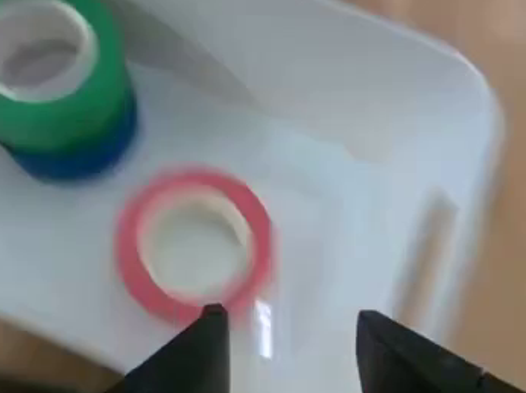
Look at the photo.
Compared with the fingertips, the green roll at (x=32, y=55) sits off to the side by 9.4 centimetres left.
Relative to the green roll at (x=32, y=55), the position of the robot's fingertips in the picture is lower.
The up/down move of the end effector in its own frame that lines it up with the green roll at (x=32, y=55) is 6.0 centimetres up.
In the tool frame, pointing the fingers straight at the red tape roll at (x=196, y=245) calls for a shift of 3.5 centimetres left and 2.1 centimetres down.
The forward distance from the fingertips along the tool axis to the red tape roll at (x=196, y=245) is 11.3 centimetres.
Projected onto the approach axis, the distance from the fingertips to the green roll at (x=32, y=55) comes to 10.5 centimetres.
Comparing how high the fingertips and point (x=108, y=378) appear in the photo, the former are higher.
